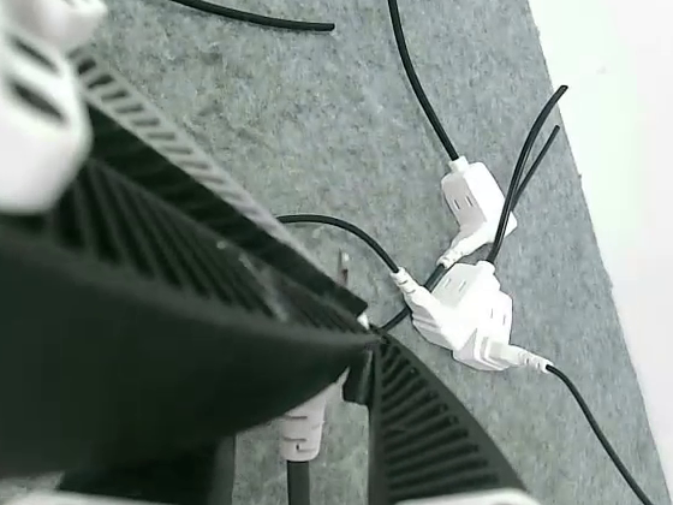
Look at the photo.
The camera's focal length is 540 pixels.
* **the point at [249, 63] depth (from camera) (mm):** 293
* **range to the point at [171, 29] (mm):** 270
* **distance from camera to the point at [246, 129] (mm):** 286
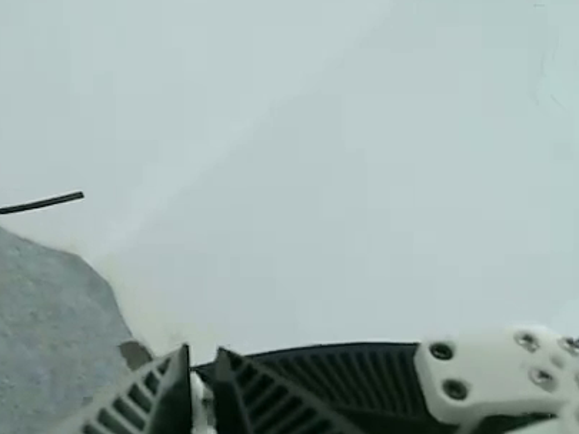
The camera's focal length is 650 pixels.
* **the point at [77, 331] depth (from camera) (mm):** 402
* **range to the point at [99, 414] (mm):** 99
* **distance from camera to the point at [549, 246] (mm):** 562
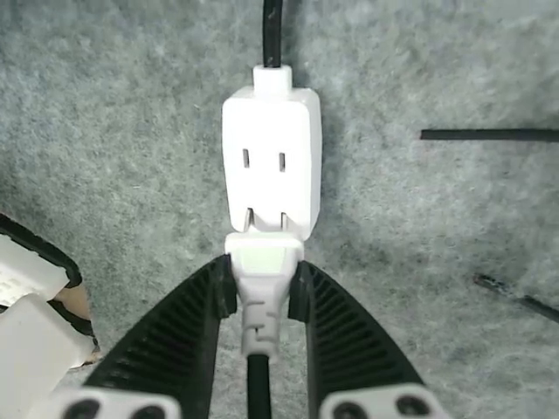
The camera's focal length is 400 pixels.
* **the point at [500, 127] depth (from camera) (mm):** 134
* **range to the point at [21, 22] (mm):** 148
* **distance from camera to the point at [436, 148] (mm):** 142
